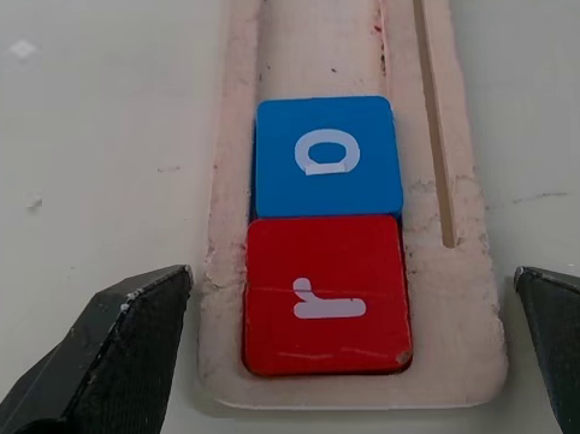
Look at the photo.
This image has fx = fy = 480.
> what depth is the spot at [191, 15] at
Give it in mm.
131
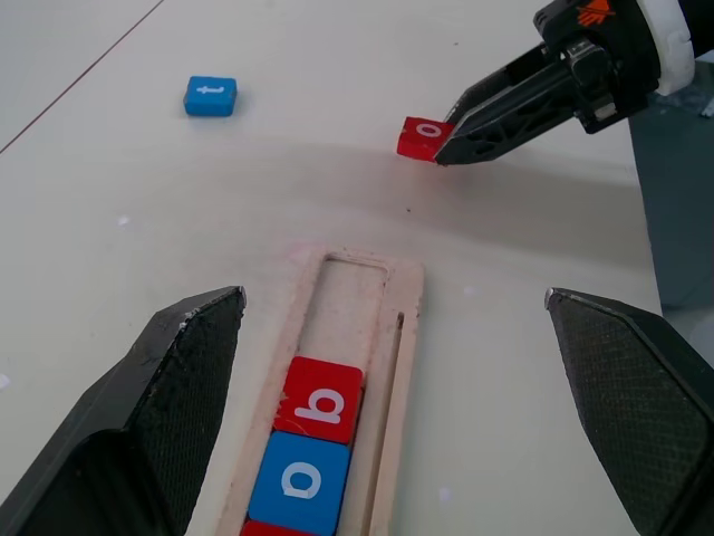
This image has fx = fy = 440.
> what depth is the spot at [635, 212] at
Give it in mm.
255
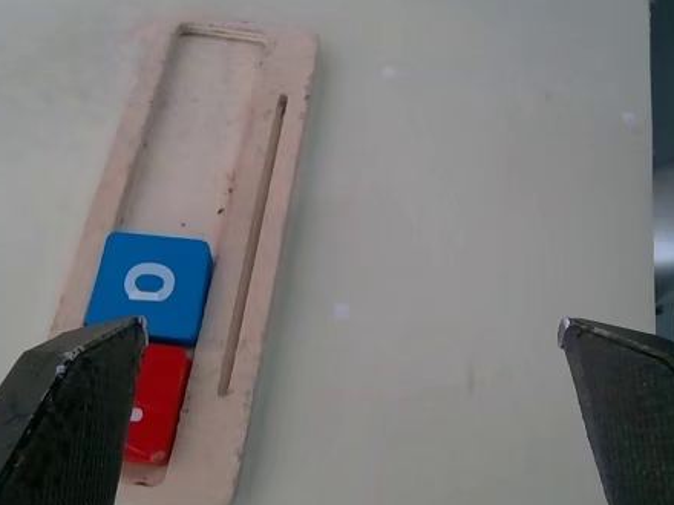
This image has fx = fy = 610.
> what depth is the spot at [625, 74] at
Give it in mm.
235
